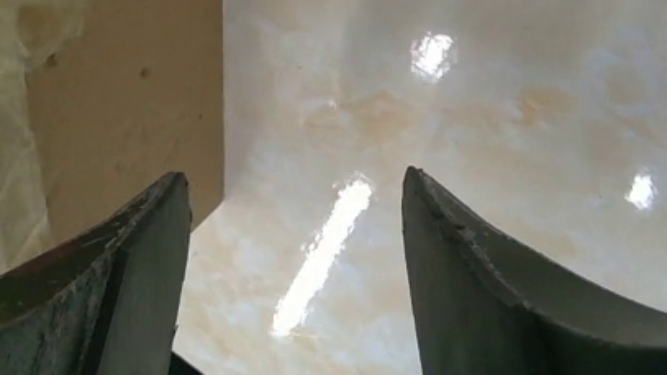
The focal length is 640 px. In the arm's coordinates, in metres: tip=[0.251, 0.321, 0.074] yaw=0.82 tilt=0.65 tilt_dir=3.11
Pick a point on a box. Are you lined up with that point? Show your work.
Box: at (5, 63)
Where the gripper would land if it went straight down: (385, 95)
Offset right in the picture: about -0.053 m
Offset up in the picture: about 0.031 m
Picture right, in the arm's axes = (cos(yaw), sin(yaw)) = (cos(0.82), sin(0.82)) = (0.682, 0.731)
Picture up, in the arm's axes = (-sin(yaw), cos(yaw)) = (-0.731, 0.682)
Move = offset right * picture right + offset up * picture up = -0.053 * (0.682, 0.731) + 0.031 * (-0.731, 0.682) = (-0.059, -0.018) m
Target = tip + move = (0.251, 0.321) + (-0.059, -0.018) = (0.192, 0.303) m
Distance to move = sqrt((-0.059)^2 + (-0.018)^2) = 0.062 m
Lined up (within 0.02 m)? 0.062 >= 0.02, so no
